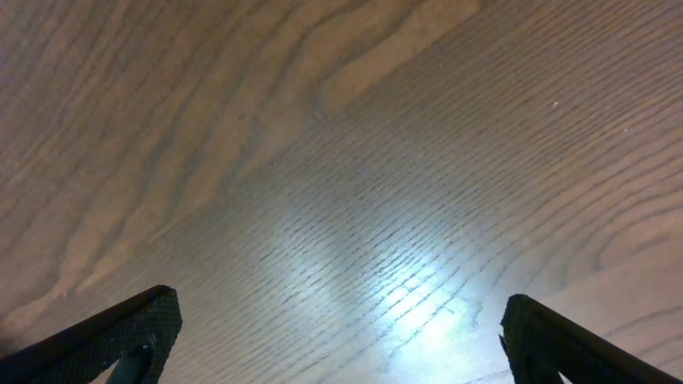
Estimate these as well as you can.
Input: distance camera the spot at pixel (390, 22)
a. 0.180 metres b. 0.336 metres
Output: a
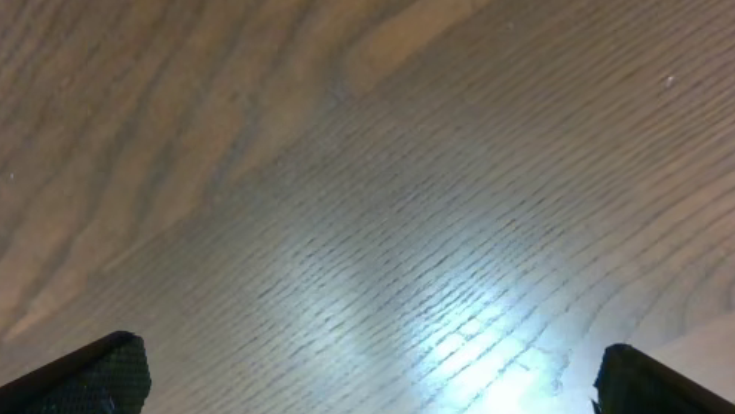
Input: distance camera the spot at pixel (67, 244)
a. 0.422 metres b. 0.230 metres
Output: b
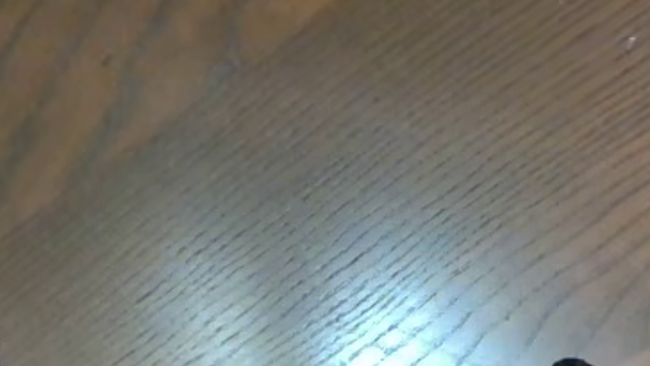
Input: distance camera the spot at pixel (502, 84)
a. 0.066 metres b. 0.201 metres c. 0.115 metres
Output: b
